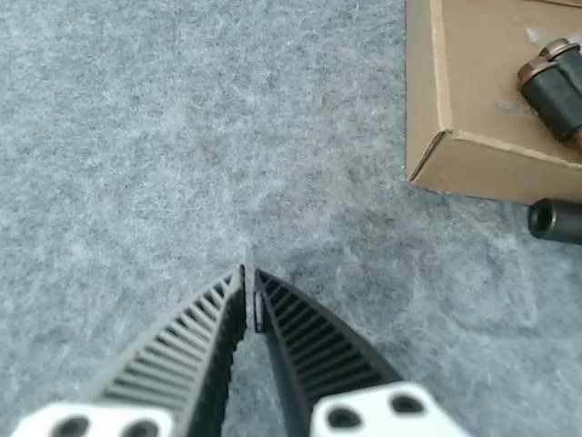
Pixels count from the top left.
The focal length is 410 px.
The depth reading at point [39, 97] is 0.190 m.
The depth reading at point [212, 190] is 0.172 m.
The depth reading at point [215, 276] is 0.158 m.
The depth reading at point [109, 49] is 0.199 m.
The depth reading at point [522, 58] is 0.212 m.
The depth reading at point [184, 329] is 0.102 m.
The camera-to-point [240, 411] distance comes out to 0.141 m.
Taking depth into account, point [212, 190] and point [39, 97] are 0.096 m apart.
